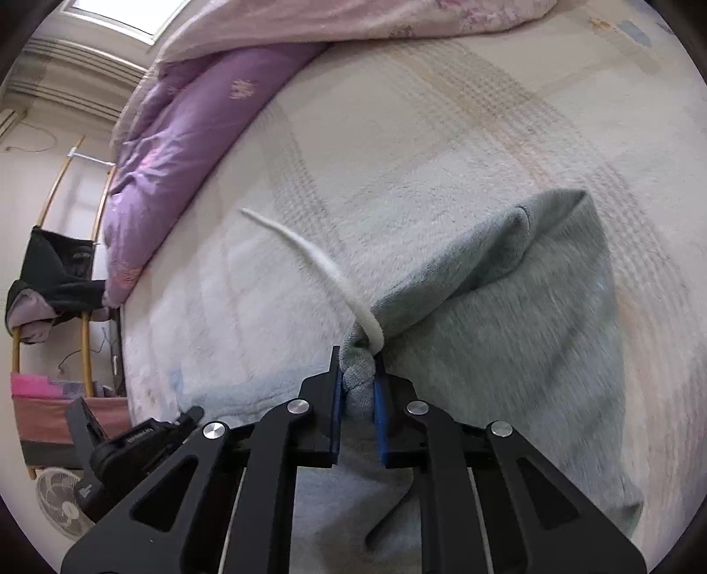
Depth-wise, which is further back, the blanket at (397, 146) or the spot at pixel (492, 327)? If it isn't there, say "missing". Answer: the blanket at (397, 146)
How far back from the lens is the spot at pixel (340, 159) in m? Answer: 0.199 meters
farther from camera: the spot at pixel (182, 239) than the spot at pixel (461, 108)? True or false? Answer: true
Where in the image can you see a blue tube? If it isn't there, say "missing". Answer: missing
